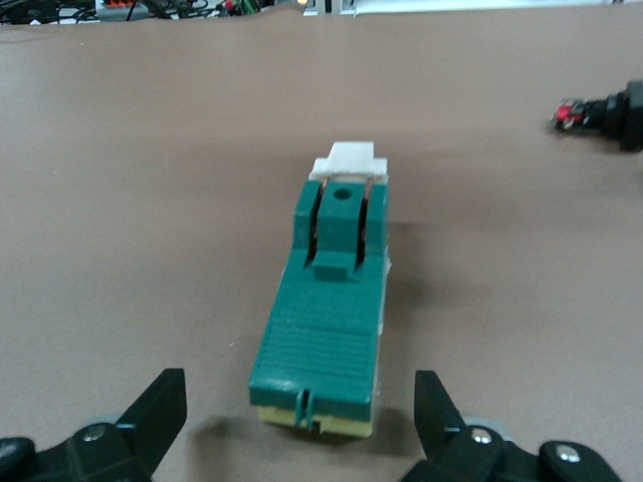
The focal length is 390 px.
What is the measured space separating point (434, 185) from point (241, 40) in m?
0.405

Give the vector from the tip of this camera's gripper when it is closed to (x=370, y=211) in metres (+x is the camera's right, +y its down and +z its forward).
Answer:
(0.030, -0.077, 0.009)

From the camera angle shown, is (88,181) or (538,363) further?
(88,181)

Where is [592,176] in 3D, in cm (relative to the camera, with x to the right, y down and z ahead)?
(18.1, -4.7, 26.2)

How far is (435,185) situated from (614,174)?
12.2 centimetres

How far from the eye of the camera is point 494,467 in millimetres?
94

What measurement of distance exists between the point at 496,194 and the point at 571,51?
1.000 ft

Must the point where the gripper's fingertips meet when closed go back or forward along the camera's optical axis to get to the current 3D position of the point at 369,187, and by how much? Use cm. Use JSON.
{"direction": "forward", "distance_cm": 2.2}

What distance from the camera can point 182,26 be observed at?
23.81 inches

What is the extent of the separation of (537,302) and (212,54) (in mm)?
477

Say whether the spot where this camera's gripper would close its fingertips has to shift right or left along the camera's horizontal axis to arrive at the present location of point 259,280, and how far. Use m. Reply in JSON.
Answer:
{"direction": "left", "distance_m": 0.025}

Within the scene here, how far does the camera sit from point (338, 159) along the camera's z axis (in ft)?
0.661

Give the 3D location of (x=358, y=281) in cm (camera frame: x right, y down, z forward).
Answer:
(1.4, 1.5, 16.3)

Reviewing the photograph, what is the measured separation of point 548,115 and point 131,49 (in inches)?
20.67

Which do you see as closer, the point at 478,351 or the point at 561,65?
the point at 478,351

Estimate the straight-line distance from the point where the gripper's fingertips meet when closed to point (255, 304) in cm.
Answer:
5.3

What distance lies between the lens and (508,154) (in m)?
0.287

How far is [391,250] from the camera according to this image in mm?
220

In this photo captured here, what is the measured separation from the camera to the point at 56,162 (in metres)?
0.315

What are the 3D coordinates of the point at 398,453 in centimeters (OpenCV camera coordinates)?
(2.7, 7.7, 14.2)

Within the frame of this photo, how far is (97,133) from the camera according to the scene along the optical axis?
35.1 centimetres

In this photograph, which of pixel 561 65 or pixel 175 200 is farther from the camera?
pixel 561 65

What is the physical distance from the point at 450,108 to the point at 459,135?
4.9 cm

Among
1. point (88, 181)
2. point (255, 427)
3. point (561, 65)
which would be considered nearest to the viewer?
point (255, 427)

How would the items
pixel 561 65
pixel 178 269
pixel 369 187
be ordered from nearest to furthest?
pixel 369 187, pixel 178 269, pixel 561 65

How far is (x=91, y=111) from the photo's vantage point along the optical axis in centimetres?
38.6

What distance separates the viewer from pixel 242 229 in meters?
0.241
